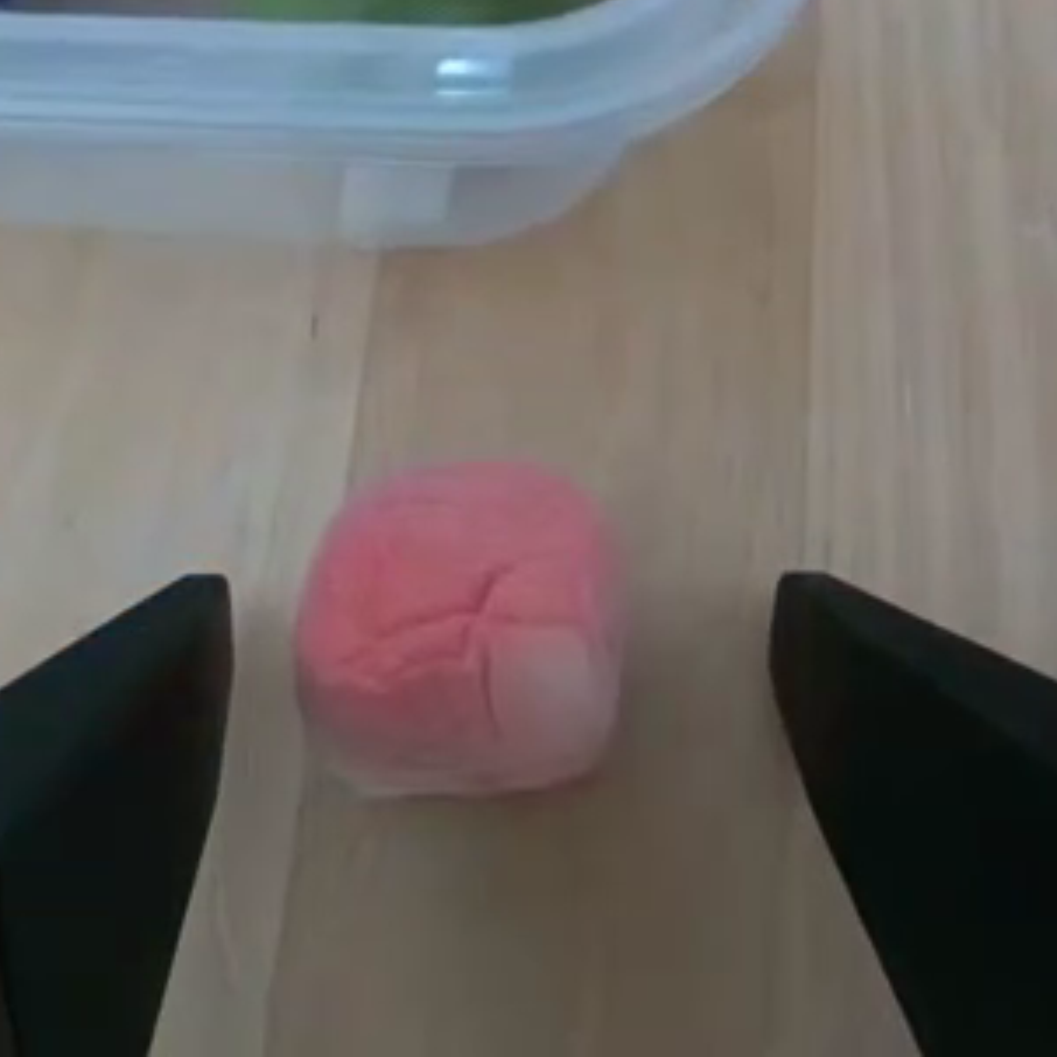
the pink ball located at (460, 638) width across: 2.6 cm
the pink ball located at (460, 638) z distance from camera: 8.9 cm
